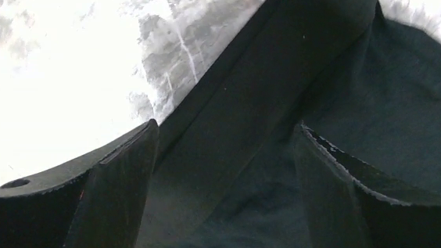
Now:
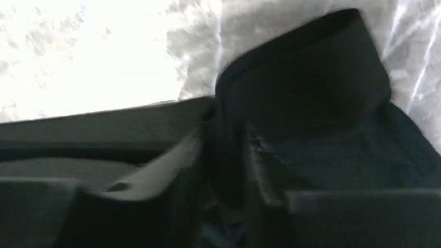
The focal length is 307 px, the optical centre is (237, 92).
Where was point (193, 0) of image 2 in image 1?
[151, 26]
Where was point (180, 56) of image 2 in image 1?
[160, 76]
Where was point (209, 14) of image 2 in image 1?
[168, 32]
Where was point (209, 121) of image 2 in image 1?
moved
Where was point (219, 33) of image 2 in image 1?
[183, 44]
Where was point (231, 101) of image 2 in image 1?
[217, 96]
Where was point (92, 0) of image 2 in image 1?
[74, 58]
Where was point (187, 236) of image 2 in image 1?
on the gripper
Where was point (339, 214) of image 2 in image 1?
on the gripper
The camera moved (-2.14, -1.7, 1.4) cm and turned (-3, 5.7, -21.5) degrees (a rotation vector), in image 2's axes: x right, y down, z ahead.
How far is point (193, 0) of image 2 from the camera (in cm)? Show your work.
In image 1: (151, 26)
Lens distortion: small
With the camera's turn undone = (151, 26) rotated by (3, -5.7, 21.5) degrees = (151, -27)
Parallax in x = 151 - 193 = -42 px
Pixels from centre = 151 - 237 = -86 px
Depth = (focal length * move right - pixels from centre * move ahead) / parallax = (307 * (-2.14) - (-86) * 1.4) / (-42) = (-656.98 - (-120.4)) / (-42) = -536.58 / (-42) = 12.8 cm
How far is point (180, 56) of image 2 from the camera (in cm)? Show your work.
In image 1: (160, 76)
Lens distortion: small
With the camera's turn undone = (160, 76) rotated by (3, -5.7, 21.5) degrees = (142, 26)
Parallax in x = 142 - 180 = -38 px
Pixels from centre = 142 - 237 = -95 px
Depth = (focal length * move right - pixels from centre * move ahead) / parallax = (307 * (-2.14) - (-95) * 1.4) / (-38) = (-656.98 - (-133)) / (-38) = -523.98 / (-38) = 13.8 cm
